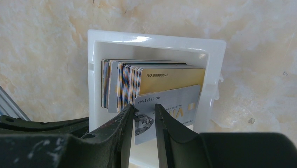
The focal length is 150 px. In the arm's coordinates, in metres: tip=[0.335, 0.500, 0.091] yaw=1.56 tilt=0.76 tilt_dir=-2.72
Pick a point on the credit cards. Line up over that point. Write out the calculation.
Credit cards: pixel (154, 79)
Going straight down, the gripper lands at: (144, 105)
Offset right in the picture ≈ 0.010 m
Offset up in the picture ≈ 0.027 m
Picture right, in the arm's axes = (cos(yaw), sin(yaw)) = (cos(1.56), sin(1.56)) = (0.011, 1.000)
Picture up, in the arm's axes = (-sin(yaw), cos(yaw)) = (-1.000, 0.011)
Move = offset right × picture right + offset up × picture up = 0.010 × (0.011, 1.000) + 0.027 × (-1.000, 0.011) = (-0.027, 0.010) m
Goal = tip + move = (0.335, 0.500) + (-0.027, 0.010) = (0.308, 0.510) m
Distance to move = √((-0.027)² + 0.010²) = 0.029 m
Lined up before moving (within 0.02 m)? 0.029 ≥ 0.02, so no
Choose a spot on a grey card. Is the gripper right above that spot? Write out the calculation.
Grey card: pixel (177, 101)
Going straight down, the gripper lands at: (144, 105)
Offset right in the picture ≈ 0.028 m
Offset up in the picture ≈ 0.000 m
Picture right, in the arm's axes = (cos(yaw), sin(yaw)) = (cos(1.56), sin(1.56)) = (0.011, 1.000)
Picture up, in the arm's axes = (-sin(yaw), cos(yaw)) = (-1.000, 0.011)
Move = offset right × picture right + offset up × picture up = 0.028 × (0.011, 1.000) + 0.000 × (-1.000, 0.011) = (0.000, 0.028) m
Goal = tip + move = (0.335, 0.500) + (0.000, 0.028) = (0.335, 0.528) m
Distance to move = √(0.000² + 0.028²) = 0.028 m
Lined up (within 0.02 m)? 0.028 ≥ 0.02, so no
